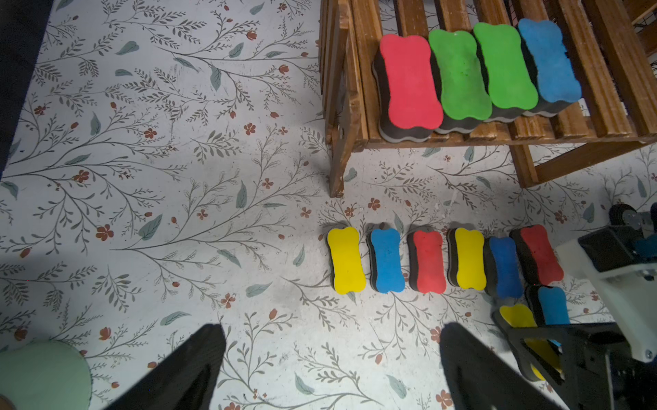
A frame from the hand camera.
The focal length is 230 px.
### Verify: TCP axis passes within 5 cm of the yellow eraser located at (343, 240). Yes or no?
no

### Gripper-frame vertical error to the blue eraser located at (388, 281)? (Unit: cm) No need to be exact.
down: 11

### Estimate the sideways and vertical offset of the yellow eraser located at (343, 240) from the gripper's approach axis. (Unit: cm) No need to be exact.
right: 2; down: 7

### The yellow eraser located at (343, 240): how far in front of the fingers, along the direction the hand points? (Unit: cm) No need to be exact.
17

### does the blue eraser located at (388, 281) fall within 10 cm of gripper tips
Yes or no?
no

